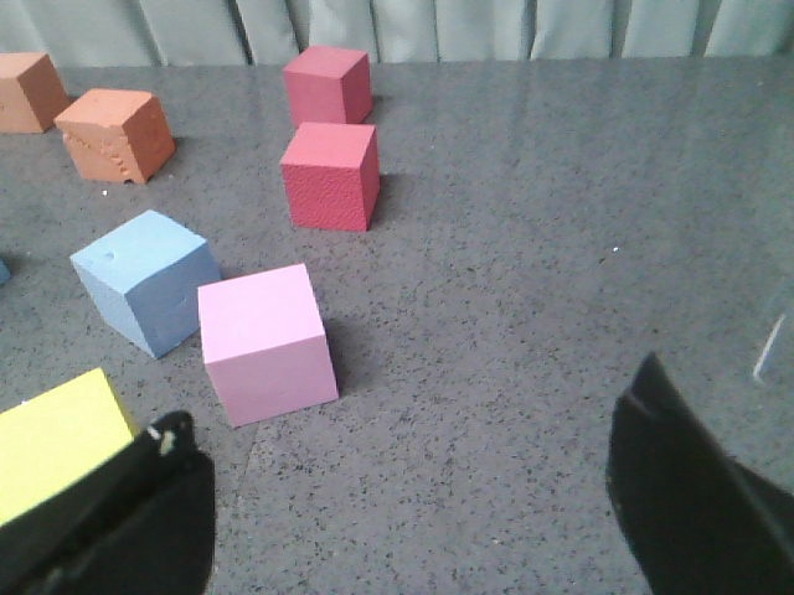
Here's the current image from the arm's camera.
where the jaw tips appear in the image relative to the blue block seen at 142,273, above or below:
below
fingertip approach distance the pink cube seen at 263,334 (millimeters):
193
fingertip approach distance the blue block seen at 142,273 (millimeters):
242
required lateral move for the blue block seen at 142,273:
left
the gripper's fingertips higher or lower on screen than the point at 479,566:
higher
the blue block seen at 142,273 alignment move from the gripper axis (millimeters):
left by 153 / down by 51
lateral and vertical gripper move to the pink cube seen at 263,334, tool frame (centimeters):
left by 7 / down by 7
